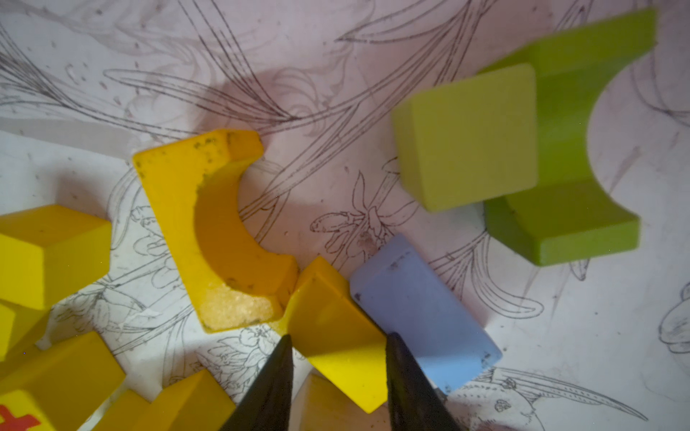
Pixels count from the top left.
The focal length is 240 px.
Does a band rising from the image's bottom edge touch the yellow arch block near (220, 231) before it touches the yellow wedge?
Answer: No
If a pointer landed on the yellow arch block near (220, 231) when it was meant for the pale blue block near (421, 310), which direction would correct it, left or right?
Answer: Right
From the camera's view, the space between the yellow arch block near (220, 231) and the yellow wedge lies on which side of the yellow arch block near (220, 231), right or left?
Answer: Right
